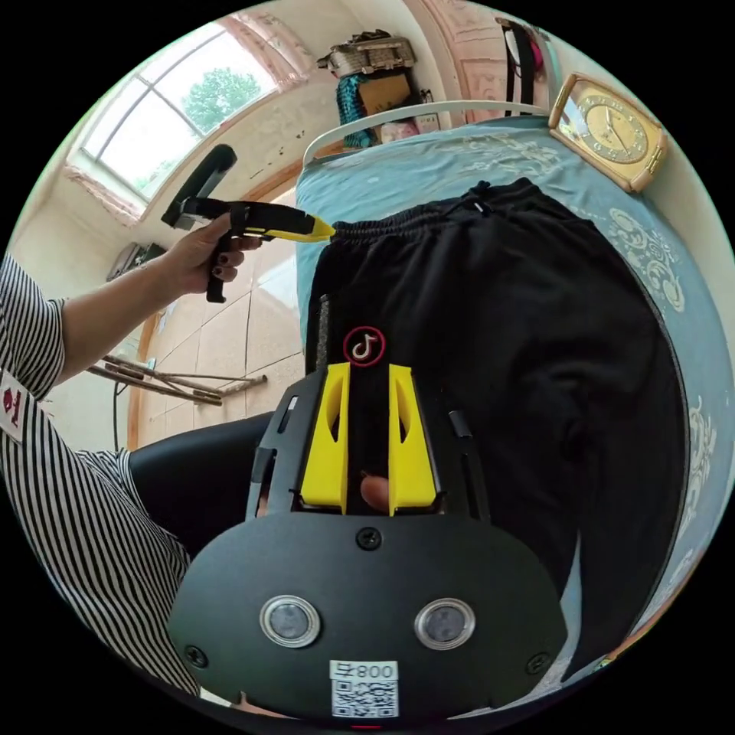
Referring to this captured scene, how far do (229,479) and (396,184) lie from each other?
1.397ft

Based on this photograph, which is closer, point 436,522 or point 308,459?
point 436,522

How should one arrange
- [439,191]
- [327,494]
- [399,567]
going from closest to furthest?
[399,567] → [327,494] → [439,191]

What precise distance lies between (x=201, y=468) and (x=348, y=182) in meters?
0.451

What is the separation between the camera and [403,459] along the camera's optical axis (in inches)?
2.79

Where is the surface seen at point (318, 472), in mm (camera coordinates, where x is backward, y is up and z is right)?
(-66, -32, -17)

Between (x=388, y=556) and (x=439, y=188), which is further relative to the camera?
(x=439, y=188)

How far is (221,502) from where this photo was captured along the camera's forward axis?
0.159 m

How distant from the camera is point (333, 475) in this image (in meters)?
0.065

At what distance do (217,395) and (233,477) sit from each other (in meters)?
1.041

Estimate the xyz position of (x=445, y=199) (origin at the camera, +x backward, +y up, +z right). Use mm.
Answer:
(-199, 211, 89)

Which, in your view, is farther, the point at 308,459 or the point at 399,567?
the point at 308,459

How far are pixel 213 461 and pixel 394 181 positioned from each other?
0.429 m

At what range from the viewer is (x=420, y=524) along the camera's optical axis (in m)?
0.047

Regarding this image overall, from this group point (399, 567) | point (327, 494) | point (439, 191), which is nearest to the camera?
point (399, 567)

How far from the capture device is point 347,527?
0.047 metres

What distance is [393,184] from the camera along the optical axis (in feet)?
0.791

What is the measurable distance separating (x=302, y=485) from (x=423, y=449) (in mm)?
44

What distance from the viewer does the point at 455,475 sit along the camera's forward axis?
0.213 ft

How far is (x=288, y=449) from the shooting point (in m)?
0.072

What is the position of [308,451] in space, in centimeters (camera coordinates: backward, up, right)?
(-7.2, -2.7, -2.2)

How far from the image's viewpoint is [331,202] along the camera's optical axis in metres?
0.274

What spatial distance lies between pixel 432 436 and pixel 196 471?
232 mm
